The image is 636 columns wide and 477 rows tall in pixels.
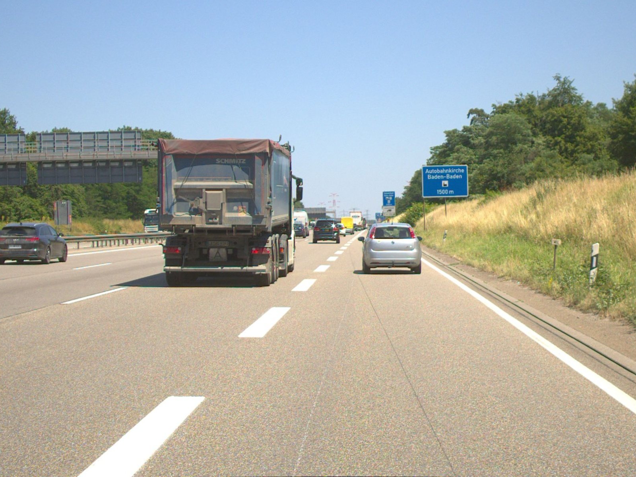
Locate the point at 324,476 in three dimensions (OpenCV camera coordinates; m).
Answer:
(0.04, 1.41, 8.15)

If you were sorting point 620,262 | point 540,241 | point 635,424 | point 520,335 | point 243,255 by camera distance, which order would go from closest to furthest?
point 635,424, point 520,335, point 620,262, point 243,255, point 540,241

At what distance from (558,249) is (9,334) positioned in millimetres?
21943

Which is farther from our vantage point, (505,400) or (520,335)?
(520,335)

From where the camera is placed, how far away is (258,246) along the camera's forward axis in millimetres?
29991

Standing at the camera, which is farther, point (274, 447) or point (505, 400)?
point (505, 400)

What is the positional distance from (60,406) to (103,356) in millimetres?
4144

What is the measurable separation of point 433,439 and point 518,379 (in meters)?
3.65

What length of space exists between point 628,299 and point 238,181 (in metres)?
10.7

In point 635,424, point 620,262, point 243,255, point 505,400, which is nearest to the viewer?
point 635,424

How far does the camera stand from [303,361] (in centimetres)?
1470

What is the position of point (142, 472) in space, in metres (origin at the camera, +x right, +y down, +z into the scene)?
(-1.11, 1.46, 8.60)

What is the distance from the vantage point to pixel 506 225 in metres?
60.5

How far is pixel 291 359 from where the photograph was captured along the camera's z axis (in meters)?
14.9

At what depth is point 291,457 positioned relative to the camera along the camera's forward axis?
29.0ft

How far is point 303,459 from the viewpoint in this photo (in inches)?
345

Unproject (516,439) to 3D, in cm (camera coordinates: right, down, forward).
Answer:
(138, 140, 951)

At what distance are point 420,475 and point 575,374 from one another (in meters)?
5.67

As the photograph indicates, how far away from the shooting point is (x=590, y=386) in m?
12.6

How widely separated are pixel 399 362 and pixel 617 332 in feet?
15.4

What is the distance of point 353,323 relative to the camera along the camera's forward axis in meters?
20.0

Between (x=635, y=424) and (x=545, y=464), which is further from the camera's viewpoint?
(x=635, y=424)

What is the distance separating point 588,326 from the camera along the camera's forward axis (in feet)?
64.4
